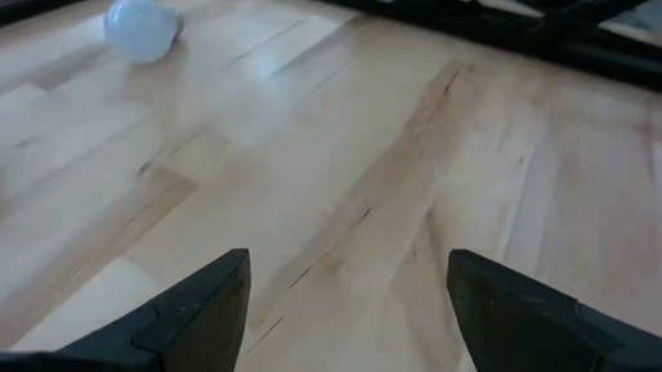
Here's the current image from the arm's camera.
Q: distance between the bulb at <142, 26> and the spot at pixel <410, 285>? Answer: ~335 mm
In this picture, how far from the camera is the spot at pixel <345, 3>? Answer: ~536 mm
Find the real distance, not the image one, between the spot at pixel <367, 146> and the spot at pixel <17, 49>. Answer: ~358 mm
